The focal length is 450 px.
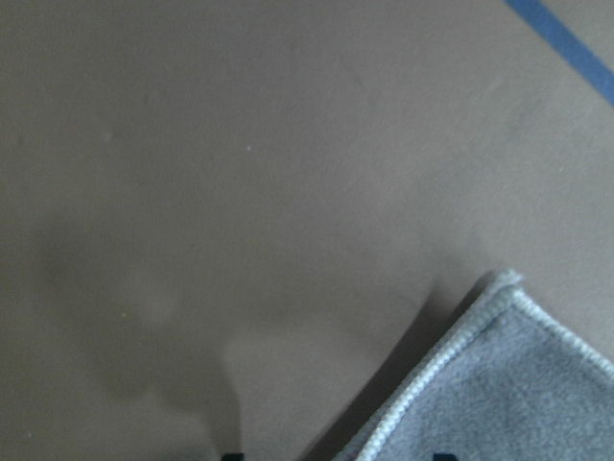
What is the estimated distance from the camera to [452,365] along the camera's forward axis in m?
0.170

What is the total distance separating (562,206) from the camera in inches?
6.85

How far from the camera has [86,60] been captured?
152mm

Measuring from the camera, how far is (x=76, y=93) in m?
0.152

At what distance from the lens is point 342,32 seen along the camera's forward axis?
161 mm

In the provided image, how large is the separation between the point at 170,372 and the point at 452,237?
11.5 cm

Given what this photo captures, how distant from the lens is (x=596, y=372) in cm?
17.5

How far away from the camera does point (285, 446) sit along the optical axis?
16.5 centimetres

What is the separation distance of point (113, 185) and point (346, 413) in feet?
0.387

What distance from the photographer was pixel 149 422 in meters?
0.159

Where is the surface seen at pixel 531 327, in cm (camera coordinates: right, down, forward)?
(8.7, 3.6, 17.3)

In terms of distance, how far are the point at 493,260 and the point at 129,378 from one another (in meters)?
0.141

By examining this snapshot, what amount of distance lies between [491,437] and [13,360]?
17.6cm

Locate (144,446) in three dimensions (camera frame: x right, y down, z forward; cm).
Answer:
(-5.8, 7.6, 16.0)

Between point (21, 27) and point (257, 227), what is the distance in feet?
0.340

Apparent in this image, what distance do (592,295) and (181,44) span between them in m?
0.182

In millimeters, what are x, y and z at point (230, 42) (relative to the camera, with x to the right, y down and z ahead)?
(-27, -67, 157)

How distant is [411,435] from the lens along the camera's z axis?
169 mm
